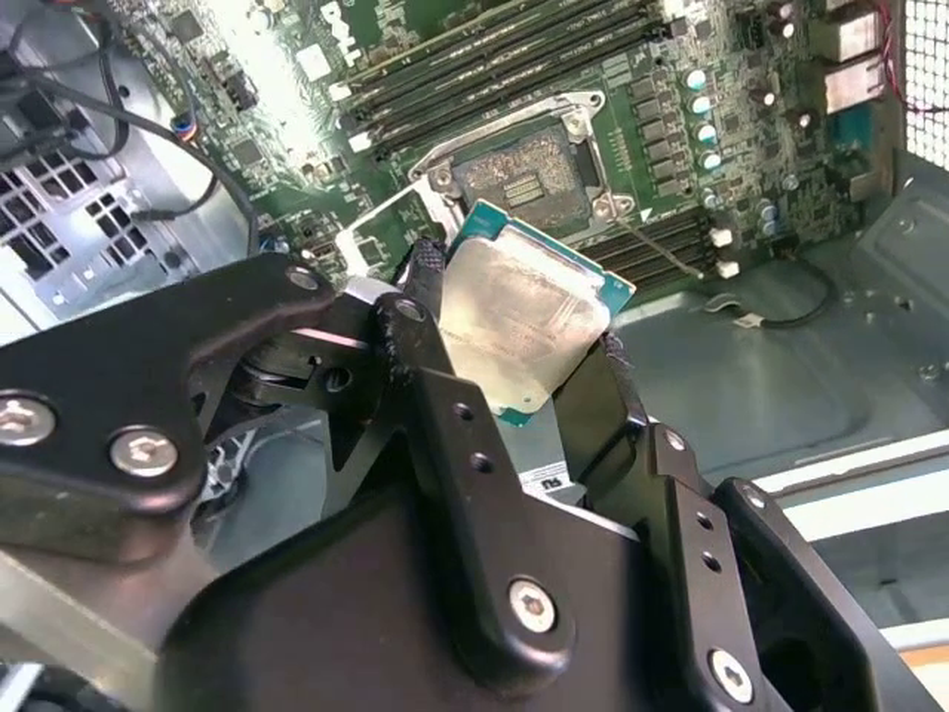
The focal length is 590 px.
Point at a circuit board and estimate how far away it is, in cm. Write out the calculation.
Position in the image: (633, 114)
Edges: (197, 140), (851, 140)
Apparent size = 851 - 197 = 654 px
Physical size ≈ 32.2 cm
Distance from the camera = focal length × physical size / apparent size = 590 × 32.2 / 654 = 29.0 cm
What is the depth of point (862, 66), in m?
0.243
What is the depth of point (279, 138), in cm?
29.2
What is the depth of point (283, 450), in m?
0.380
